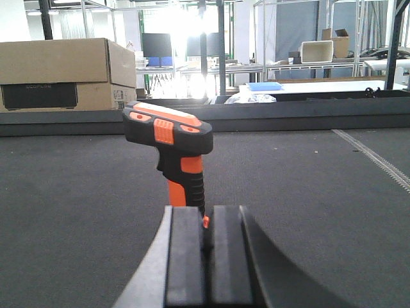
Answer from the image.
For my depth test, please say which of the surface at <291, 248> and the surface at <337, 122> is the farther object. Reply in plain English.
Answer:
Measured from the camera, the farther of the surface at <291, 248> and the surface at <337, 122> is the surface at <337, 122>.
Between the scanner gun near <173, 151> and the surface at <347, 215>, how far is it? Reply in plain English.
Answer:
The surface at <347, 215> and the scanner gun near <173, 151> sit about 278 mm from each other.
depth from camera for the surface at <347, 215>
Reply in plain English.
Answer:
The distance between the camera and the surface at <347, 215> comes out to 461 mm.
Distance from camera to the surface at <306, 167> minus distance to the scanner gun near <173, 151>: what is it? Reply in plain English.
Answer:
The depth of the surface at <306, 167> exceeds that of the scanner gun near <173, 151> by 291 mm.
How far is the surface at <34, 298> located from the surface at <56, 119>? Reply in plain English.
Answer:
The real-world distance between the surface at <34, 298> and the surface at <56, 119> is approximately 757 mm.
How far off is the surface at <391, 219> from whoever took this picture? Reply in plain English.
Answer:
The distance between the camera and the surface at <391, 219> comes out to 443 mm.
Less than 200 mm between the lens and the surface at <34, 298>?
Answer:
no
